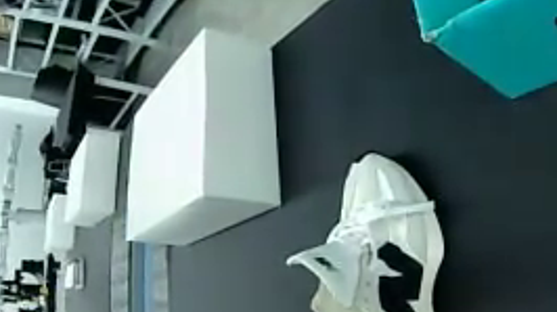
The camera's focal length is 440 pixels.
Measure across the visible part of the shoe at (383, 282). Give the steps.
Physical span ≈ 14.6 cm
Edge pixels: (310, 304), (441, 265)
Apparent span = √((441 - 310)² + (304 - 265)²) = 137 px
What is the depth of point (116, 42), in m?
4.204
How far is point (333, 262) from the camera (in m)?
0.400
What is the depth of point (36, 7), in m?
3.171
